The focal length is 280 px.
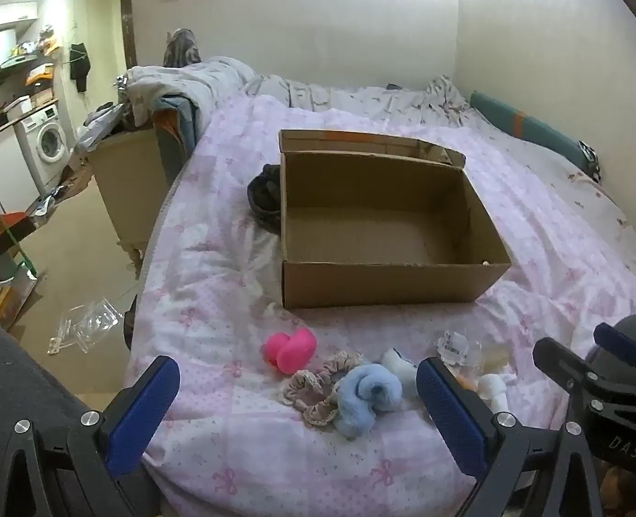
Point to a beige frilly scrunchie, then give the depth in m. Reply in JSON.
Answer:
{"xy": [315, 386], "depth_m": 0.229}

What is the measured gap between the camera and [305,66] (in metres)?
1.468

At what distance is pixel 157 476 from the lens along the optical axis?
0.526 feet

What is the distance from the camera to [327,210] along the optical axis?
1.455 feet

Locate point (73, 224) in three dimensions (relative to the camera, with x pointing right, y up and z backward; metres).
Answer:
(-1.517, 0.243, -1.279)

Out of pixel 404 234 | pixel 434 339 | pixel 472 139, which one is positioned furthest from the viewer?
pixel 472 139

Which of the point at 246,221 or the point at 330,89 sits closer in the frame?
the point at 246,221

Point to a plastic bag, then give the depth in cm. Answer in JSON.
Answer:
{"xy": [84, 324], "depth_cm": 78.7}

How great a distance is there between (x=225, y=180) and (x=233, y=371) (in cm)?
38.0

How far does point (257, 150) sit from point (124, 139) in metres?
0.460

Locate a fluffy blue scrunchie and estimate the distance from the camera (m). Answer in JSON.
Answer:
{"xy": [366, 396], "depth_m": 0.197}

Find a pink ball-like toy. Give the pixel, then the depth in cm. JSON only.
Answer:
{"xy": [292, 350], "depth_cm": 25.2}

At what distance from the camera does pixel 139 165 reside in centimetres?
73.4

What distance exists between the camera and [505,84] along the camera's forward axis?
1103mm

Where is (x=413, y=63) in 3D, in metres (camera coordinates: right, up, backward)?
(0.648, 1.289, -1.478)

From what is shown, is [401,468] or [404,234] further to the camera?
[404,234]

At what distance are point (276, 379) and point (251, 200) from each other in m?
0.290

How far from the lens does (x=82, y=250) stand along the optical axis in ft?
3.617

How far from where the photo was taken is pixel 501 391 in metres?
0.213

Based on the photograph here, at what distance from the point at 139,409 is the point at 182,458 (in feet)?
0.537

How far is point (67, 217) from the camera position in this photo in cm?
134.9

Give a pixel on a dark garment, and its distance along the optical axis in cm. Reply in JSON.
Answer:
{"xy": [264, 191], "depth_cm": 45.2}
